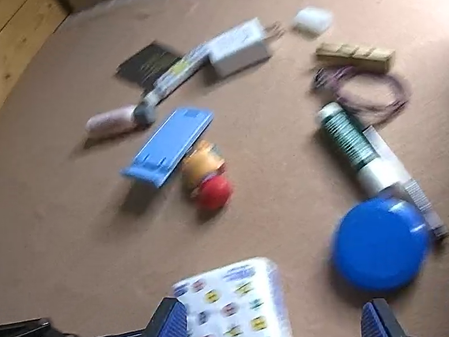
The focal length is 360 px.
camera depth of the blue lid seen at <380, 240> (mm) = 175
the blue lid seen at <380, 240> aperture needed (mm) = 47
